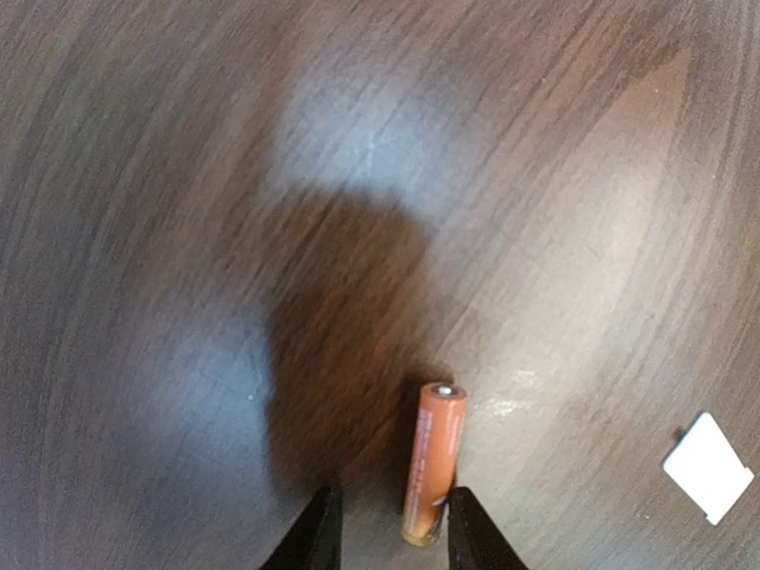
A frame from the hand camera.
range to the orange battery near 430,464 from gripper tips ... 1.9 cm.
